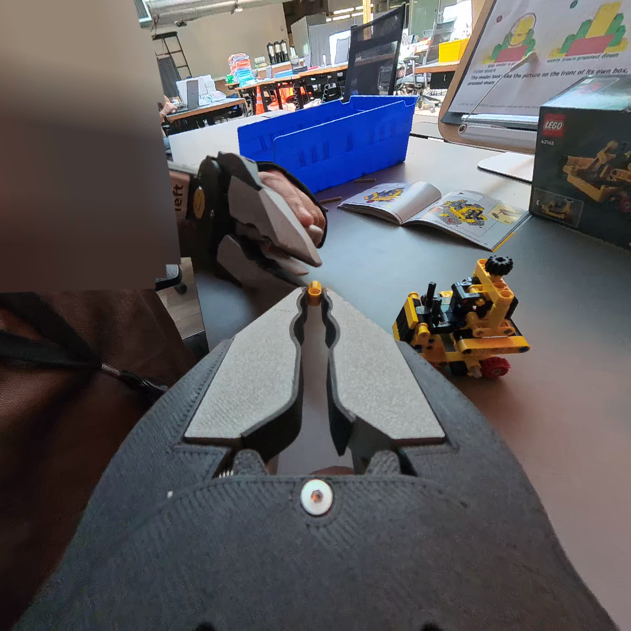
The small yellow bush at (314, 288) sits 14cm from the camera.
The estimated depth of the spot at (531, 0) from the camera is 32cm.
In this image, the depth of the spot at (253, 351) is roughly 9cm.
